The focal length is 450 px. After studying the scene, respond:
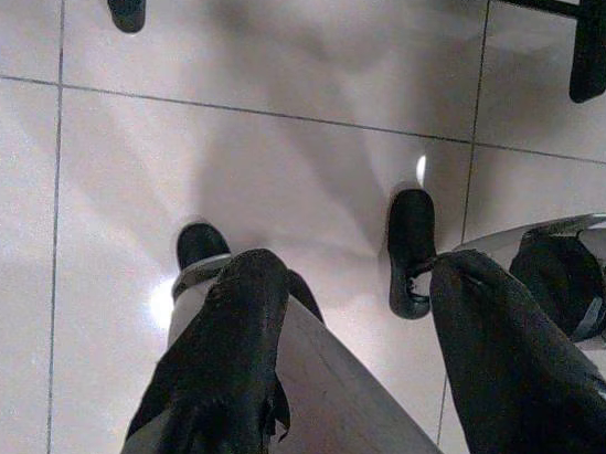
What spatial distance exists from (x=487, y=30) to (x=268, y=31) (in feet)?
1.037

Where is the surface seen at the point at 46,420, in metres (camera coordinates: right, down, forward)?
(-0.332, 0.251, 0.586)

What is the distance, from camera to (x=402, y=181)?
0.633 metres

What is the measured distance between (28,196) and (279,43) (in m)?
0.358

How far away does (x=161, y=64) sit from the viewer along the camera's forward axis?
1.819ft

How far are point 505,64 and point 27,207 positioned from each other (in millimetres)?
669

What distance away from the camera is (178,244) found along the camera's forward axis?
58.5 cm

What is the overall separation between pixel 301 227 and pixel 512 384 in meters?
0.547

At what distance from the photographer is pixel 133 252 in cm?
57.6

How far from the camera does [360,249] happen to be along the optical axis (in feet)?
2.078

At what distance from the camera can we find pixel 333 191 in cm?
61.4

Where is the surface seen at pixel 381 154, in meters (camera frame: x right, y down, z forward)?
(0.109, -0.101, 0.621)

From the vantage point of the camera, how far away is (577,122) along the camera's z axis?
68.3 cm

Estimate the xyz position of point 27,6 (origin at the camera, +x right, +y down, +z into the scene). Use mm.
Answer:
(-310, -249, 523)

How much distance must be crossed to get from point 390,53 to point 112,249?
17.52 inches

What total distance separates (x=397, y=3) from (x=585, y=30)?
307 millimetres

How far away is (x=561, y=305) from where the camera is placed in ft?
1.022

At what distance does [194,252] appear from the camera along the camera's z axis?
1.895ft
